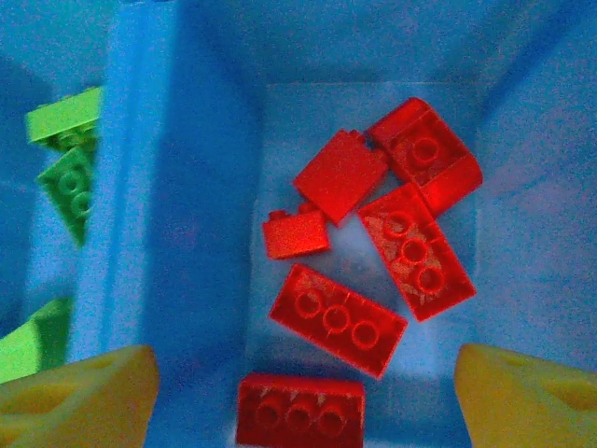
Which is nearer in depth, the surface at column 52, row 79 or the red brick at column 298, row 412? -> Out of the surface at column 52, row 79 and the red brick at column 298, row 412, closest to the camera is the red brick at column 298, row 412.
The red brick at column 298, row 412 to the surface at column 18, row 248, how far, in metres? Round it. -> The segment joining the red brick at column 298, row 412 and the surface at column 18, row 248 has a length of 0.20 metres.
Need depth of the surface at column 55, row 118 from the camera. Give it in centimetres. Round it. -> The surface at column 55, row 118 appears at a camera distance of 21 centimetres.
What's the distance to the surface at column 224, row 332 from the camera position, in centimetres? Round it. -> Seen from the camera, the surface at column 224, row 332 lies at a depth of 18 centimetres.
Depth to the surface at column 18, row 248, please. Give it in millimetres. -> The z-distance from the camera to the surface at column 18, row 248 is 231 millimetres.
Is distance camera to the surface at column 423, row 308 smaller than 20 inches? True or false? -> True.
